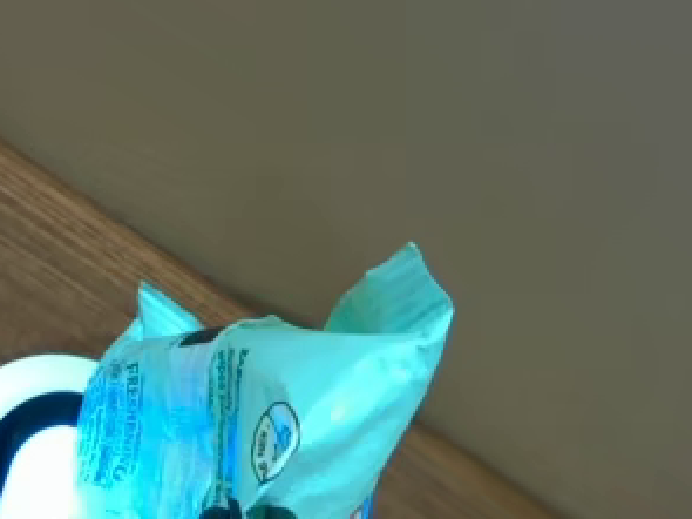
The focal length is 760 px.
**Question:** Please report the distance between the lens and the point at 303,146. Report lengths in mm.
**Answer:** 241 millimeters.

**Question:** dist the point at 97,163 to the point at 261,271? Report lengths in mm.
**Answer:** 74 millimeters.

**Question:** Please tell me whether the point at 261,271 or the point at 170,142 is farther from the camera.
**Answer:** The point at 261,271.

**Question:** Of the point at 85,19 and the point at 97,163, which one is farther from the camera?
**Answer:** The point at 97,163.

